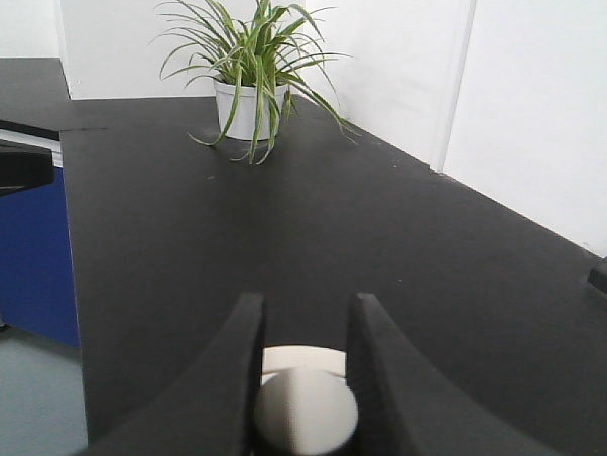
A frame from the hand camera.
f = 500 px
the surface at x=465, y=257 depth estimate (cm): 74.8
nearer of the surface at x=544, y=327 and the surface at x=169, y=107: surface at x=544, y=327
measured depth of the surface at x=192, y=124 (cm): 124.8
